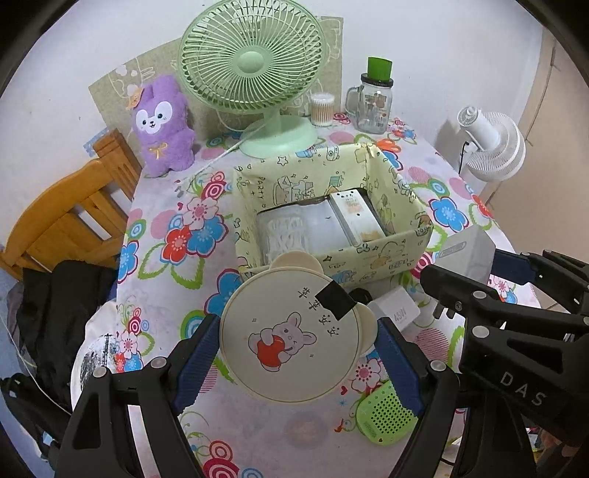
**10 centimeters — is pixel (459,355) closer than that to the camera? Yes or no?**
no

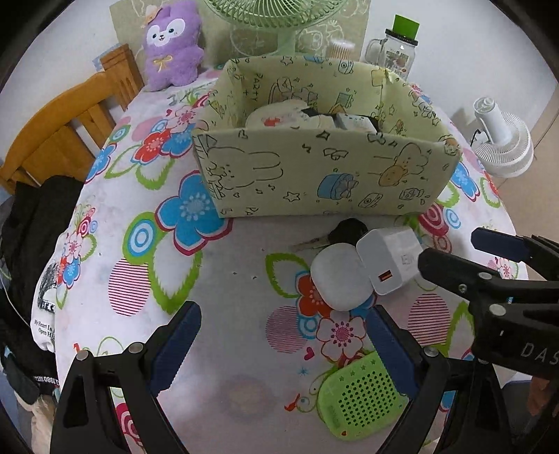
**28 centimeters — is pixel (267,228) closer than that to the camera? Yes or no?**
yes

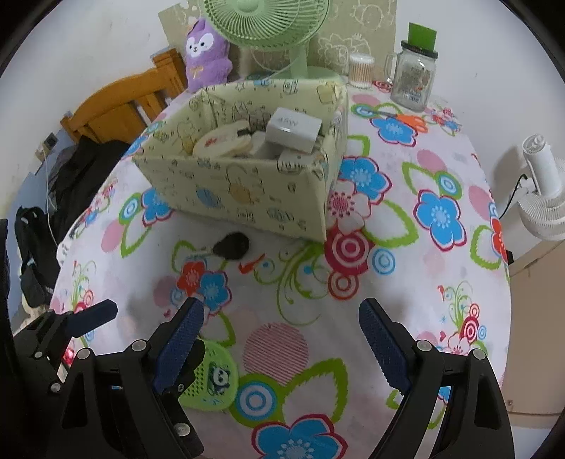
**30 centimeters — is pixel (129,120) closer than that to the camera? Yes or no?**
no

